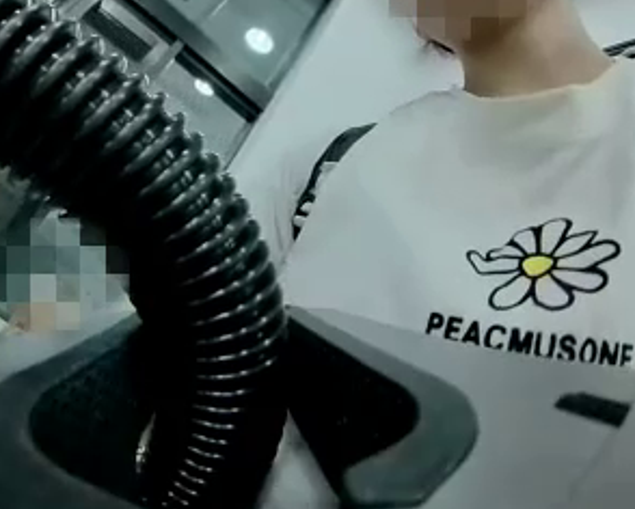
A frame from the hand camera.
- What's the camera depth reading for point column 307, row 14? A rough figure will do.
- 10 ft.
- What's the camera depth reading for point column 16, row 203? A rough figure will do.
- 5 ft.
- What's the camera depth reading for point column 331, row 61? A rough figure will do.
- 9 ft.
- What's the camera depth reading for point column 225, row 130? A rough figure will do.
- 8 ft.
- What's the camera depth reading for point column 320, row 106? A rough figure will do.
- 9 ft.
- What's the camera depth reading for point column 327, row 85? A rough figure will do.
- 9 ft.
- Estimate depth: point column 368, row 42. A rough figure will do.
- 10 ft.
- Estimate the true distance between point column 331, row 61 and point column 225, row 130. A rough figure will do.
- 4 ft.
